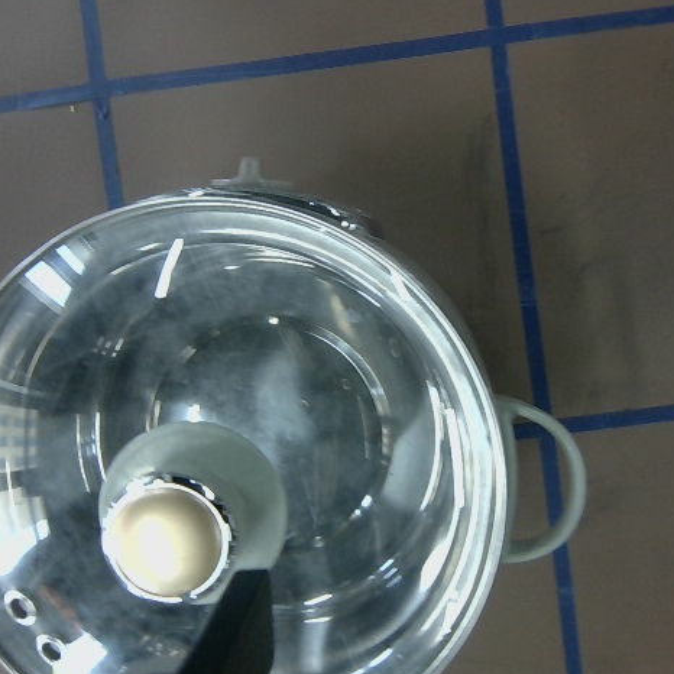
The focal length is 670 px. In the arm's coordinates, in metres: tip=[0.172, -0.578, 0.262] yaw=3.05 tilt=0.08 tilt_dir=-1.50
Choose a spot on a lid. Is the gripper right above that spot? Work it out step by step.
Lid: pixel (235, 314)
Where the gripper would land: (452, 461)
Gap right in the image ≈ -0.104 m
Gap up in the image ≈ 0.068 m
Image right, in the arm's axes = (cos(yaw), sin(yaw)) = (cos(3.05), sin(3.05)) = (-0.996, 0.091)
Image up, in the arm's axes = (-sin(yaw), cos(yaw)) = (-0.091, -0.996)
Move = gap right × image right + gap up × image up = -0.104 × (-0.996, 0.091) + 0.068 × (-0.091, -0.996) = (0.097, -0.077) m
New position = tip + move = (0.172, -0.578) + (0.097, -0.077) = (0.269, -0.655) m
Length of the move = √(0.097² + (-0.077)²) = 0.124 m
Lined up (within 0.02 m)? 0.124 ≥ 0.02, so no
